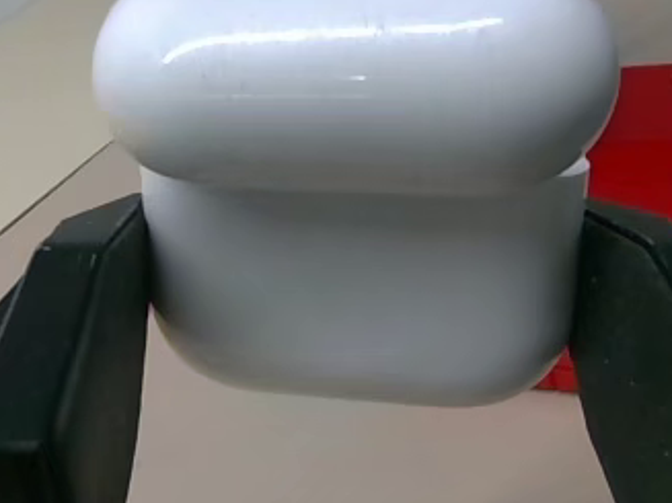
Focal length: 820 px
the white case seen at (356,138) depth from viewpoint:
0.072 m
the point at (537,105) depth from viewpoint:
0.070 m
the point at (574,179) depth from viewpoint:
0.086 m
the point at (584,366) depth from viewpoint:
0.093 m
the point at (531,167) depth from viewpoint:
0.073 m
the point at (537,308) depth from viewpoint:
0.090 m
